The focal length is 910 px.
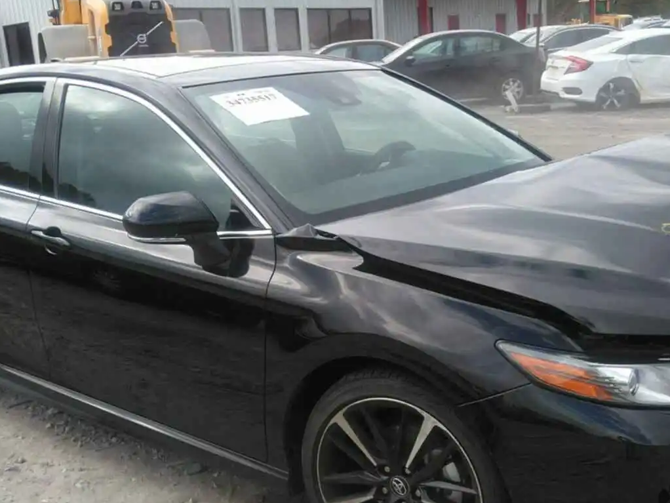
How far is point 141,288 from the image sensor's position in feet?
10.3

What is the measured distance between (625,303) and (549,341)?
0.72ft

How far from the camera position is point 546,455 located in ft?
7.40

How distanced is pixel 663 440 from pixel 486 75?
1602 cm

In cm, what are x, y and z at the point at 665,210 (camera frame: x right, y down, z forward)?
(100, -12, 276)

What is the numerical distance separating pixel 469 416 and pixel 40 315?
1.92m

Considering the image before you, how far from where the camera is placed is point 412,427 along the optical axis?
2545mm

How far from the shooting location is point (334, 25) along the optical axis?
109 ft

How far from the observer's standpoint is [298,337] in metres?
2.71

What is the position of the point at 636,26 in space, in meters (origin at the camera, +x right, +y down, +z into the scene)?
(7.43, -5.52, 22.80)

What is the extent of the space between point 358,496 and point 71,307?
4.43 ft

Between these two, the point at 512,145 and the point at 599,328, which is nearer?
the point at 599,328

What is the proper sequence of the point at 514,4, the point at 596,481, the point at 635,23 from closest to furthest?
1. the point at 596,481
2. the point at 635,23
3. the point at 514,4

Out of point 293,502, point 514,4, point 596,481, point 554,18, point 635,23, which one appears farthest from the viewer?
point 554,18

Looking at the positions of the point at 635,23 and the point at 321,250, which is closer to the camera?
the point at 321,250

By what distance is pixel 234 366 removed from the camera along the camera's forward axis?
9.55 feet

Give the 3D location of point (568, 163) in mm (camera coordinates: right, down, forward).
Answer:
(853, -318, 3342)

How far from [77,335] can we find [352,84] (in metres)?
1.47

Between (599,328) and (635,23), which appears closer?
(599,328)

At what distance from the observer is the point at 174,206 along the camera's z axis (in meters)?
2.78

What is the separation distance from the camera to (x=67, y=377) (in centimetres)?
355

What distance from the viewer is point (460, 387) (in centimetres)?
236

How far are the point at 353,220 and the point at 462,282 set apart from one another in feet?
1.77
